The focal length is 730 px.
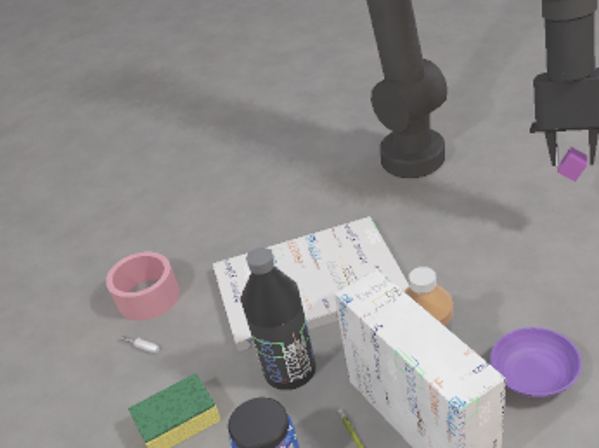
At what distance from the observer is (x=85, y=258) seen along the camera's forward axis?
1.185m

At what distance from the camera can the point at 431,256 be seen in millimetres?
1059

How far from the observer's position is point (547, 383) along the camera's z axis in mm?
850

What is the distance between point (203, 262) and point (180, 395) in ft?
0.944

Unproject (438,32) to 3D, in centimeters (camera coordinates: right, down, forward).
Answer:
(29.5, -39.6, 158.4)

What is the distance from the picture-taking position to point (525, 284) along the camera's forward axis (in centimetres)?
98.7

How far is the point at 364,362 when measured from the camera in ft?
2.704

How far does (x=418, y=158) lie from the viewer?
3.908 ft

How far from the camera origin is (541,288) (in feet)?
3.205

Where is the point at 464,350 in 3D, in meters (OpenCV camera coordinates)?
(0.166, 0.126, 0.714)

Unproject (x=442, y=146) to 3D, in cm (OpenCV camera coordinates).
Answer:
(23.5, -12.5, 120.9)

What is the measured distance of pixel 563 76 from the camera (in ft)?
2.974

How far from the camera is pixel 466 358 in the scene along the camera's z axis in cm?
70.5
